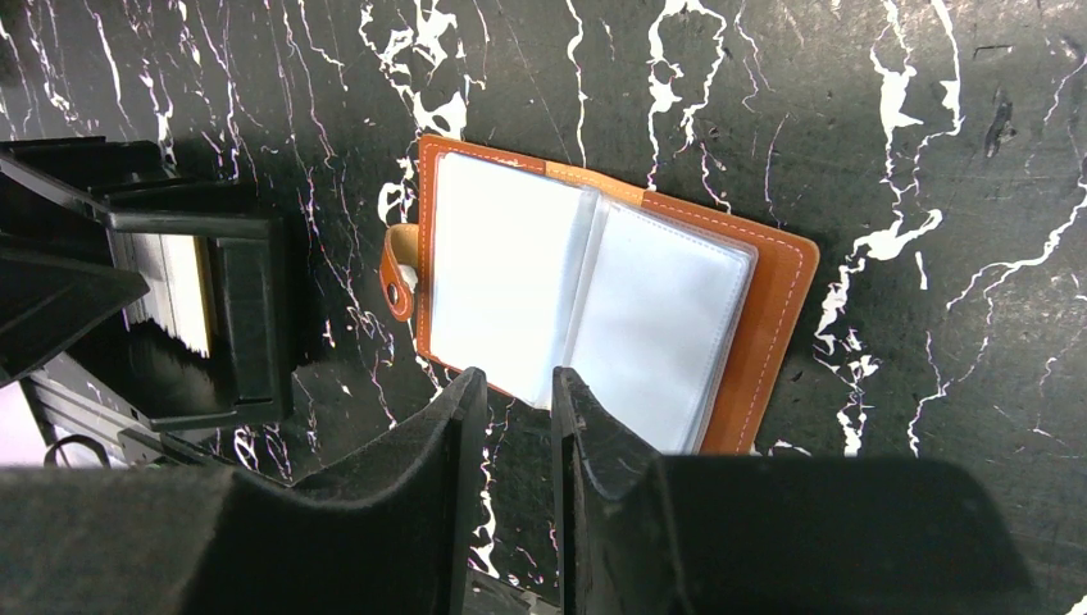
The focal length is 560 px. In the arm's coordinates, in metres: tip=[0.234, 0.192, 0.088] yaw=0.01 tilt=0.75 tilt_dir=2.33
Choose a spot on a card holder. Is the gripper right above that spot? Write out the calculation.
Card holder: at (741, 377)
Going straight down, the gripper lands at: (609, 315)
Offset right in the picture ≈ 0.045 m
Offset up in the picture ≈ -0.016 m
Picture right, in the arm's axes = (cos(yaw), sin(yaw)) = (cos(0.01), sin(0.01)) = (1.000, 0.010)
Picture up, in the arm's axes = (-sin(yaw), cos(yaw)) = (-0.010, 1.000)
Move = offset right · picture right + offset up · picture up = 0.045 · (1.000, 0.010) + (-0.016) · (-0.010, 1.000) = (0.045, -0.016) m
New position = tip + move = (0.234, 0.192) + (0.045, -0.016) = (0.279, 0.176) m
Length of the move = √(0.045² + (-0.016)²) = 0.048 m
Lined up (within 0.02 m)? 0.048 ≥ 0.02, so no
